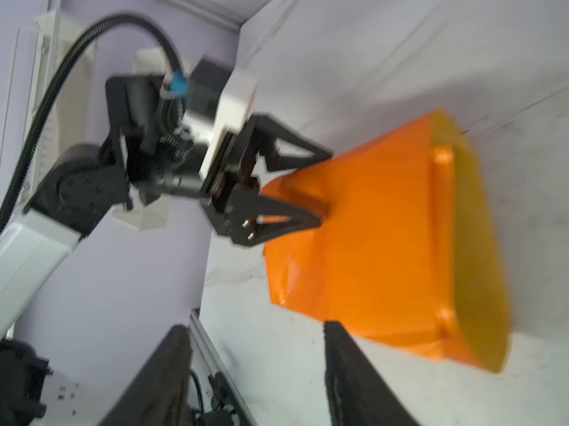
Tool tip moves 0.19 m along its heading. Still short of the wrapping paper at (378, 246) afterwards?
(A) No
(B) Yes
A
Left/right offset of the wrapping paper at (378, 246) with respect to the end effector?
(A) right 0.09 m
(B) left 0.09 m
A
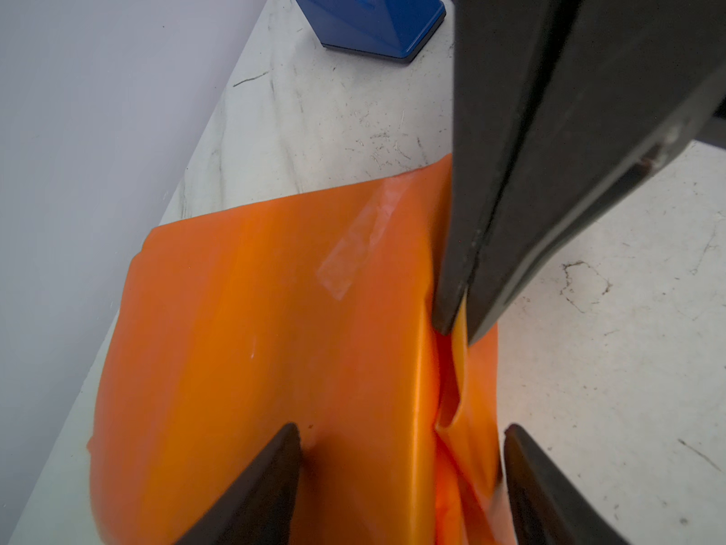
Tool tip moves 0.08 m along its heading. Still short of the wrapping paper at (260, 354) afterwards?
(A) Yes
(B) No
B
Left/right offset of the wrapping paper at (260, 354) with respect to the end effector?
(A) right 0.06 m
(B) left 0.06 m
B
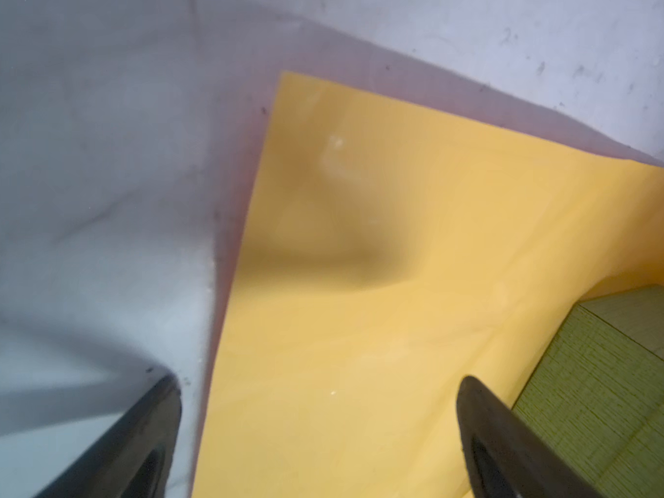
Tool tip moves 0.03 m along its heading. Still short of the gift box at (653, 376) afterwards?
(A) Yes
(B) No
A
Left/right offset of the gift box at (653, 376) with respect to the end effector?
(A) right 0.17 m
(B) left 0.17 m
A
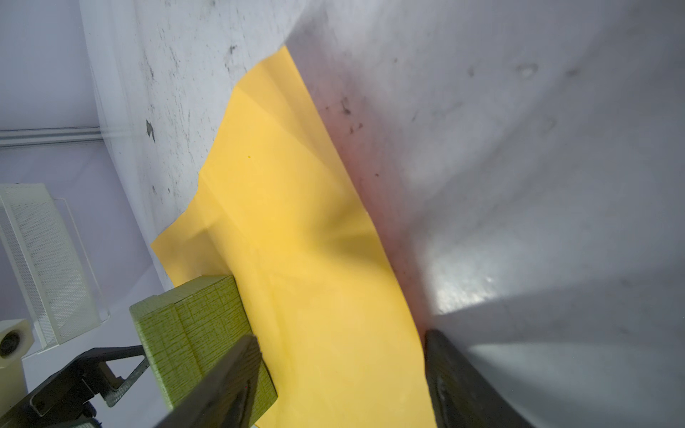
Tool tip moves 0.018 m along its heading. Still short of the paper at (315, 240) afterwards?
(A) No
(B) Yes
B
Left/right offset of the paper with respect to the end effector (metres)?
left 0.01 m
